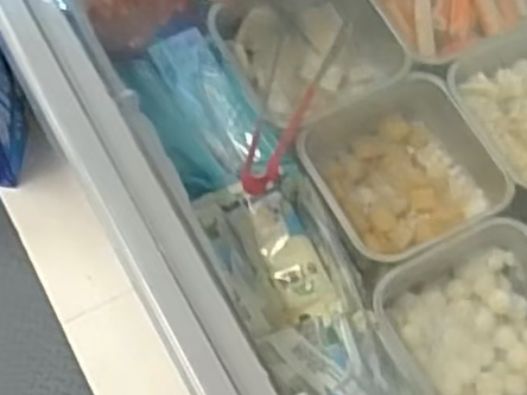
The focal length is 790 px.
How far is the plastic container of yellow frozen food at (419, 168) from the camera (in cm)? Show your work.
Endpoints: (332, 213), (478, 137)
Physical size ≈ 17.1 cm
Size in the image = √((478 − 332)² + (213 − 137)²) = 165 px
Distance from the camera = focal length × physical size / size in the image = 790 × 17.1 / 165 = 81.9 cm
